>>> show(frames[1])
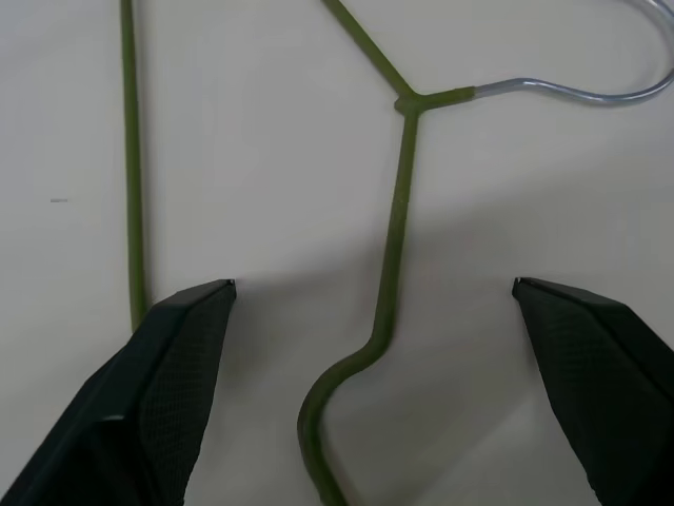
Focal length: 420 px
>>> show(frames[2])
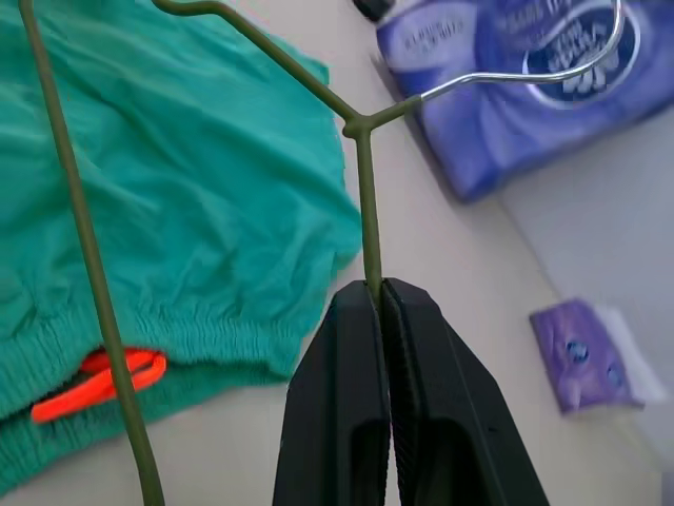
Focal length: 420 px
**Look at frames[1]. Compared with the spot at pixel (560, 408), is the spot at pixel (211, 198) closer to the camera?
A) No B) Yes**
A

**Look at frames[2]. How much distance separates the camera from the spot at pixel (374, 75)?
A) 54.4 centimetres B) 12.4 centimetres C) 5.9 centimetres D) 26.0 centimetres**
A

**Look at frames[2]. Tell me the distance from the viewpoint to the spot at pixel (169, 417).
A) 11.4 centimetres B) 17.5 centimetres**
B

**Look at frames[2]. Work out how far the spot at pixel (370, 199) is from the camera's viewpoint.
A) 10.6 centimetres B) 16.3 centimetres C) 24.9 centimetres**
A

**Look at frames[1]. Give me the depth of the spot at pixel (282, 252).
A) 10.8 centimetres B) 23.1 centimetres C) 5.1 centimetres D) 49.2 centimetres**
A

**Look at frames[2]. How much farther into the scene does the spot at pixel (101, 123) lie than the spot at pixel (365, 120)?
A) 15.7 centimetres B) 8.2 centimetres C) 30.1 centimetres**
B

